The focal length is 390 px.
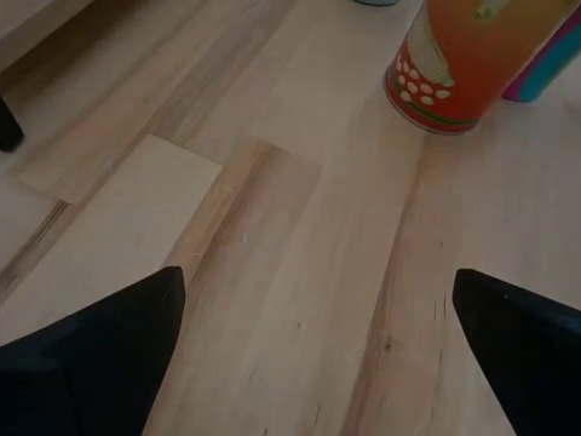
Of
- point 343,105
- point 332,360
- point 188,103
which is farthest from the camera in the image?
point 343,105

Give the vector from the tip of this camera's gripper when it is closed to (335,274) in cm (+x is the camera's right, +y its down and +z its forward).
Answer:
(1.1, 0.6, 7.1)

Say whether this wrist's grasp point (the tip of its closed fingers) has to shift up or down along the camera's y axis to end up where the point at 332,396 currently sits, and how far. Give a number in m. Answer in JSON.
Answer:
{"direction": "down", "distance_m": 0.050}

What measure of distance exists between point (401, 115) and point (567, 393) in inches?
7.64

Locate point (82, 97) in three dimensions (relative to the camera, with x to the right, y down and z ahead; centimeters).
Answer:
(-10.7, -6.2, 20.1)

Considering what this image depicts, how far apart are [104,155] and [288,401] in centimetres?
13.9

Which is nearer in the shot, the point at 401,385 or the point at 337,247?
the point at 401,385

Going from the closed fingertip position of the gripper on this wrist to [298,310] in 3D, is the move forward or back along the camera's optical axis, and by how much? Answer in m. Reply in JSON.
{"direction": "forward", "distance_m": 0.059}

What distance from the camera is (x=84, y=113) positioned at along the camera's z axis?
0.20 m

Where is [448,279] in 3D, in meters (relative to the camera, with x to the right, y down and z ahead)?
(0.077, 0.030, 0.190)

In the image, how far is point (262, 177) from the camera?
19.9 cm

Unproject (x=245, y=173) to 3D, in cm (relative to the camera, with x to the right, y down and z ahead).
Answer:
(-2.3, -2.2, 19.7)

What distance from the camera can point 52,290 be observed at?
6.01 inches

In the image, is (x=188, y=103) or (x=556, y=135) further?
(x=556, y=135)

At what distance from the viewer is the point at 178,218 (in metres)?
0.18

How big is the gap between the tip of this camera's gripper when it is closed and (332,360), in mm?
65

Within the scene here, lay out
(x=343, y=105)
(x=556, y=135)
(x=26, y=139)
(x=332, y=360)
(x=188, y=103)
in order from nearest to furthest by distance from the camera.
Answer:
(x=332, y=360) → (x=26, y=139) → (x=188, y=103) → (x=343, y=105) → (x=556, y=135)

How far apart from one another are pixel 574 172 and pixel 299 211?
185 millimetres

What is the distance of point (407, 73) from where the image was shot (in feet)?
0.70

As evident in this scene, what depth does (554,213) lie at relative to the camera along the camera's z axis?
0.739ft

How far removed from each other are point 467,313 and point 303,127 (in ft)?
0.48

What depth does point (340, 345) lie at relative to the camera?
16.4 centimetres

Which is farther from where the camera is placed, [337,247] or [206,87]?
[206,87]

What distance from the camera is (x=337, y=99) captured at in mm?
236

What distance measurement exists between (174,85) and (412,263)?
0.519 feet

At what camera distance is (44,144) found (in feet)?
0.60

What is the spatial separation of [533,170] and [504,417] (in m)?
0.15
